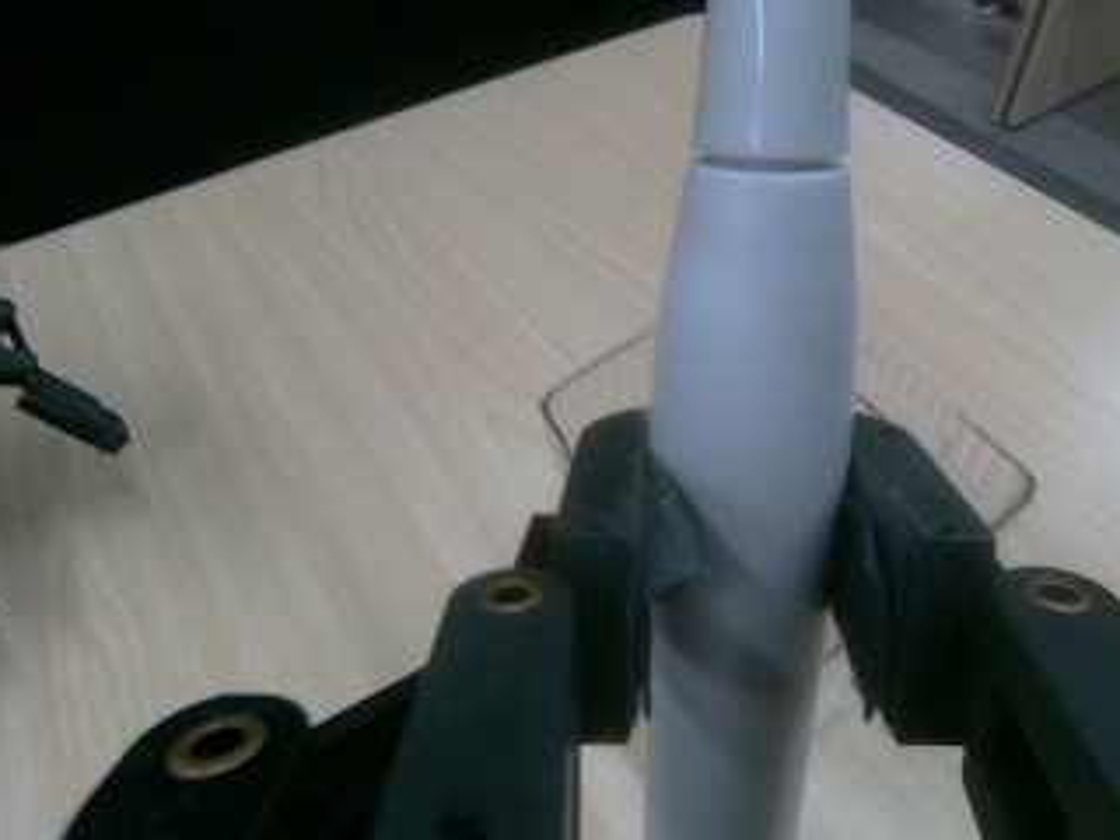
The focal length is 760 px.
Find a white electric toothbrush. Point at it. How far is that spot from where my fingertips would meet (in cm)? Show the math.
Where the fingertips would meet: at (727, 464), depth ≈ 11.2 cm
White electric toothbrush: at (754, 362), depth ≈ 8.3 cm
Ahead = object depth - fingertip depth = 8.3 - 11.2 = -2.9 cm
Right of the fingertips ≈ 0.1 cm
Down from the fingertips ≈ -1.3 cm
Total distance = sqrt(ahead^2 + right^2 + down^2) = sqrt((-2.9)^2 + 0.1^2 + (-1.3)^2) = 3.2 cm
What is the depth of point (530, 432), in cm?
35.0
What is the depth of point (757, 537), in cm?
8.7
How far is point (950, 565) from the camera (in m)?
0.072
